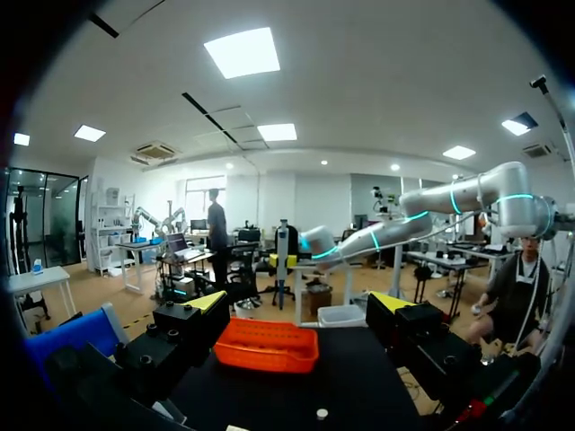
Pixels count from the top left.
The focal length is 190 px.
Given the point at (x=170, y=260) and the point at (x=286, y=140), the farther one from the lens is the point at (x=286, y=140).
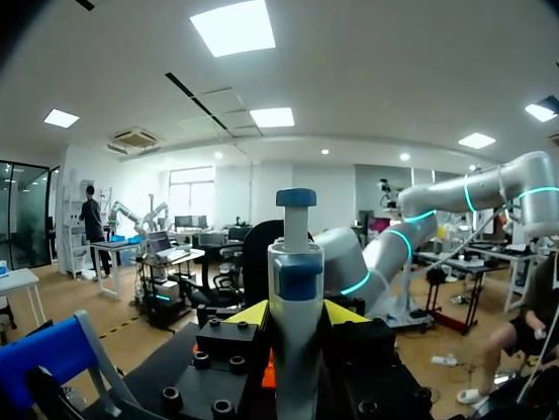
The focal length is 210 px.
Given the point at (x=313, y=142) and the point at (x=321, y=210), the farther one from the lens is the point at (x=321, y=210).
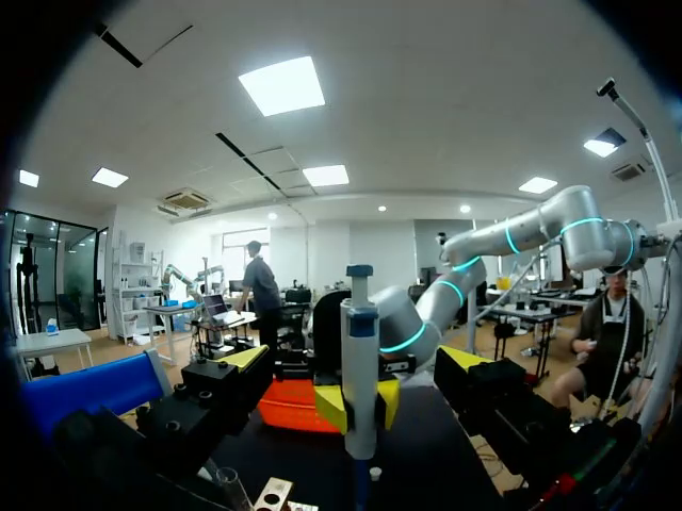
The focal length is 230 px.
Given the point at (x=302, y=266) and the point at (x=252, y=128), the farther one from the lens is the point at (x=302, y=266).
